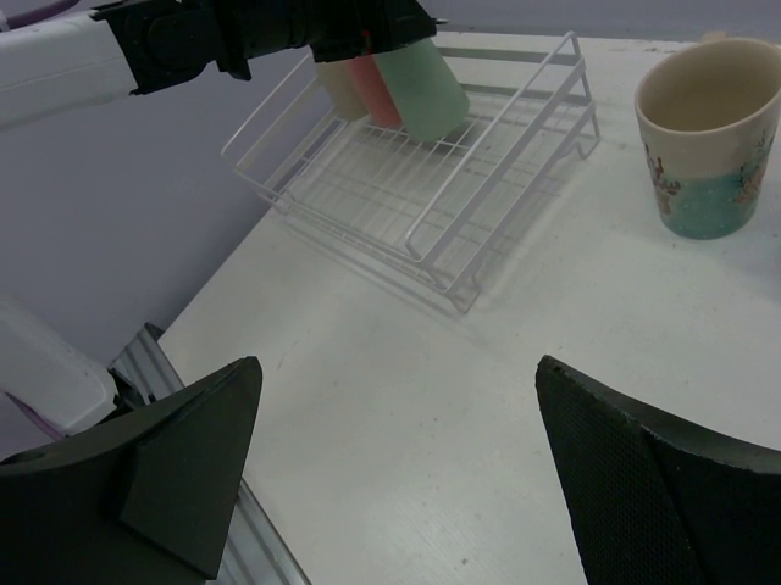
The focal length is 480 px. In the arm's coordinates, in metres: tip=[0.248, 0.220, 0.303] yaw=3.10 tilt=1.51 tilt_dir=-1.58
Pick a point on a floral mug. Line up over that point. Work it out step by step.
Floral mug: at (709, 102)
Where the gripper would land: (582, 521)
Error right in the picture: about 0.175 m
Error up in the picture: about 0.271 m
Picture right, in the arm's axes = (cos(yaw), sin(yaw)) = (cos(3.10), sin(3.10)) = (-0.999, 0.042)
Picture up, in the arm's axes = (-sin(yaw), cos(yaw)) = (-0.042, -0.999)
Move = error right * picture right + error up * picture up = 0.175 * (-0.999, 0.042) + 0.271 * (-0.042, -0.999) = (-0.186, -0.263) m
Target = tip + move = (0.248, 0.220) + (-0.186, -0.263) = (0.062, -0.043) m
Distance to move = sqrt((-0.186)^2 + (-0.263)^2) = 0.322 m
Already lined up (within 0.02 m)? 0.322 >= 0.02, so no
